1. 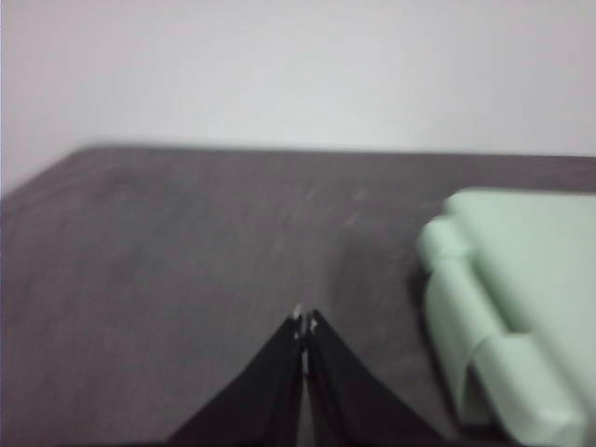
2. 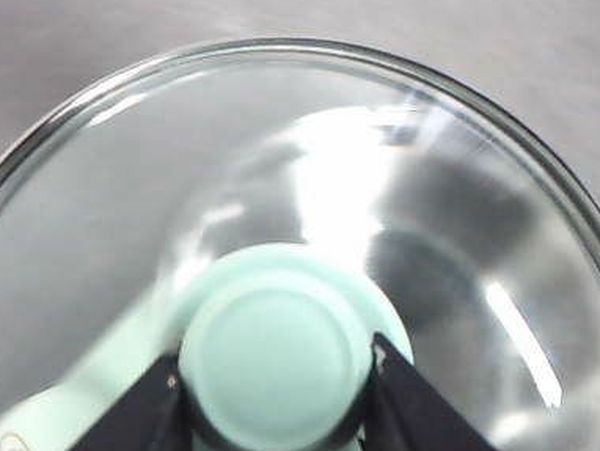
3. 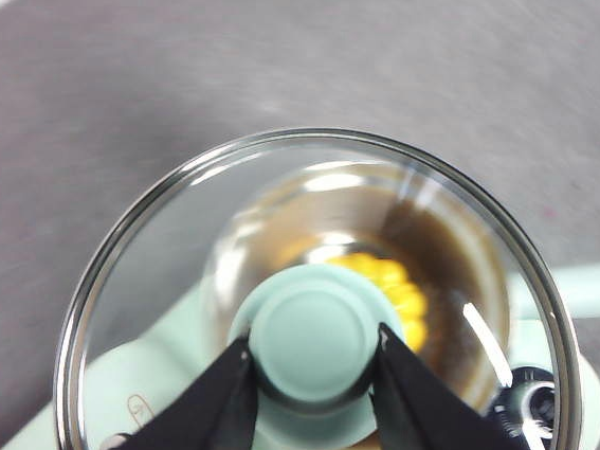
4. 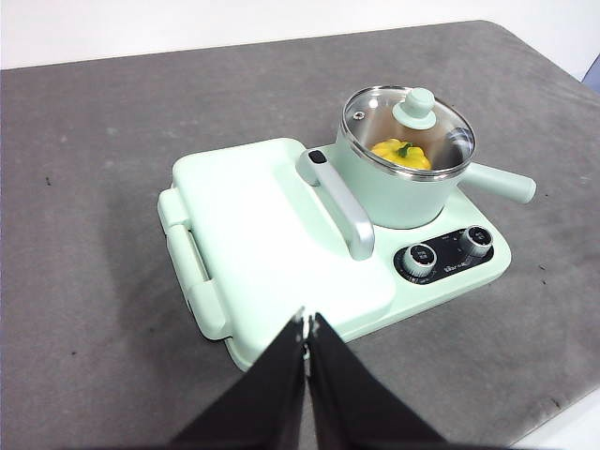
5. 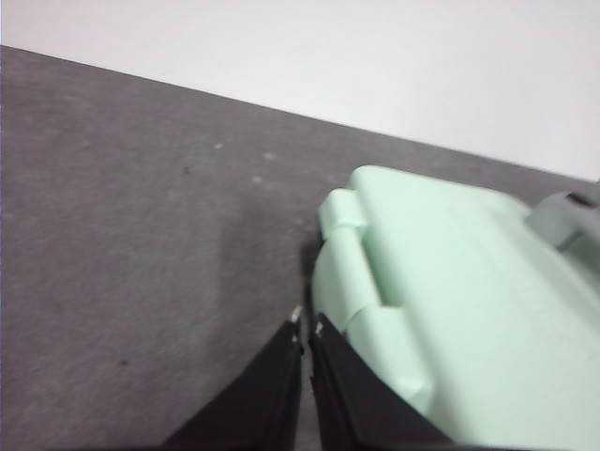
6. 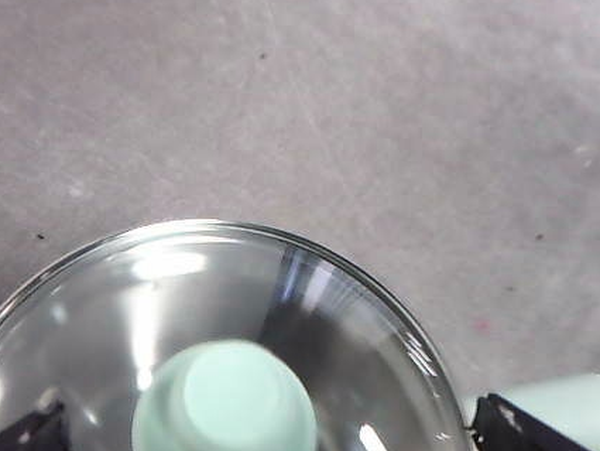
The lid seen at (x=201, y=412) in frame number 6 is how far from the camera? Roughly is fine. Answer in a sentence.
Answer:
The camera sees the lid seen at (x=201, y=412) in frame number 6 at a depth of 15 cm.
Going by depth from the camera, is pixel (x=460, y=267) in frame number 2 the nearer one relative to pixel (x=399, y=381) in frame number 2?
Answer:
no
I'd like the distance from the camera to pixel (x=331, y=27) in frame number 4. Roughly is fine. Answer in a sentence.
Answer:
Along the camera's viewing axis, pixel (x=331, y=27) in frame number 4 is 90 cm out.
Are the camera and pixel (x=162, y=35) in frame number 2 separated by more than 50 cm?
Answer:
no
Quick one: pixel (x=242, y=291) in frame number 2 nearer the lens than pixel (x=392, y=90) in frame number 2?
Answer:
yes
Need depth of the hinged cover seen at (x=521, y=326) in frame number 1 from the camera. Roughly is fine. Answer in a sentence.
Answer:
As far as I can tell, the hinged cover seen at (x=521, y=326) in frame number 1 is 21 cm from the camera.
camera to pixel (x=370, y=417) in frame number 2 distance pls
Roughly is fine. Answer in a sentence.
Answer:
Relative to the camera, pixel (x=370, y=417) in frame number 2 sits at a depth of 11 cm.
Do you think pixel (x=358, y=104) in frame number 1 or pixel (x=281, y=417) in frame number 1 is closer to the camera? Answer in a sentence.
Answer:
Between pixel (x=358, y=104) in frame number 1 and pixel (x=281, y=417) in frame number 1, the lens is nearest to pixel (x=281, y=417) in frame number 1.
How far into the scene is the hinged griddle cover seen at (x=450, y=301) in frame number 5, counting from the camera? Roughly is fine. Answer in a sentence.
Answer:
The z-distance from the camera to the hinged griddle cover seen at (x=450, y=301) in frame number 5 is 22 cm.
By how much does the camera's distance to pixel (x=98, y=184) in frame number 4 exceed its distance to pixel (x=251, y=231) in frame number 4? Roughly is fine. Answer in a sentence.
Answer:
Compared with pixel (x=251, y=231) in frame number 4, pixel (x=98, y=184) in frame number 4 is farther from the lens by 12 cm.
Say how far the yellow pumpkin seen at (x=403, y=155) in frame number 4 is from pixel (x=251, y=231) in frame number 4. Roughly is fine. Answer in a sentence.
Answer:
Pixel (x=251, y=231) in frame number 4 lies at a distance from the yellow pumpkin seen at (x=403, y=155) in frame number 4 of about 20 cm.
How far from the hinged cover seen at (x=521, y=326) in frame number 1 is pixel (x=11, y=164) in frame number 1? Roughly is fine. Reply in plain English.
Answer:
Straight-line distance, pixel (x=11, y=164) in frame number 1 to the hinged cover seen at (x=521, y=326) in frame number 1: 80 cm.
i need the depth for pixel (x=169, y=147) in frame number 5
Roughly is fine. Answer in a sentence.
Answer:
Pixel (x=169, y=147) in frame number 5 sits 48 cm from the camera.
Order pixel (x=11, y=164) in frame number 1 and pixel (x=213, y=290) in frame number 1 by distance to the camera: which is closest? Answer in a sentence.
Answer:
Looking at pixel (x=11, y=164) in frame number 1 and pixel (x=213, y=290) in frame number 1, the camera sits closer to pixel (x=213, y=290) in frame number 1.
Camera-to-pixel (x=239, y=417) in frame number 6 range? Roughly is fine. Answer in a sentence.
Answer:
The scene depth at pixel (x=239, y=417) in frame number 6 is 15 cm.
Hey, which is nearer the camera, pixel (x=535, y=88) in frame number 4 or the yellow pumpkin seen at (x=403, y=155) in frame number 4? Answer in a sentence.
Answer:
Out of pixel (x=535, y=88) in frame number 4 and the yellow pumpkin seen at (x=403, y=155) in frame number 4, closest to the camera is the yellow pumpkin seen at (x=403, y=155) in frame number 4.
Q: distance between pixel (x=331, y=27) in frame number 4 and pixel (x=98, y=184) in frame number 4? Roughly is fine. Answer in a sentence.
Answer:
distance from pixel (x=331, y=27) in frame number 4 to pixel (x=98, y=184) in frame number 4 is roughly 60 cm
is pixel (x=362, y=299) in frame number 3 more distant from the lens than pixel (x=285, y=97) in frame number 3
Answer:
no
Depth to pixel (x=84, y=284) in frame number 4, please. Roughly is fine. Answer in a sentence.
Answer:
From where the picture was taken, pixel (x=84, y=284) in frame number 4 is about 46 cm away.
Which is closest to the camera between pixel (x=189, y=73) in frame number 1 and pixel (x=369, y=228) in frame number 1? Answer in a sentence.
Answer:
When pixel (x=189, y=73) in frame number 1 and pixel (x=369, y=228) in frame number 1 are compared by distance to the camera, the closer is pixel (x=369, y=228) in frame number 1.
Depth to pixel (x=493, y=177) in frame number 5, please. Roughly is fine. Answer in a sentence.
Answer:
The depth of pixel (x=493, y=177) in frame number 5 is 72 cm.
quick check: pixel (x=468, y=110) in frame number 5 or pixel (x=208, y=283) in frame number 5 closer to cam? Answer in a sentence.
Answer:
Looking at pixel (x=468, y=110) in frame number 5 and pixel (x=208, y=283) in frame number 5, the camera sits closer to pixel (x=208, y=283) in frame number 5.
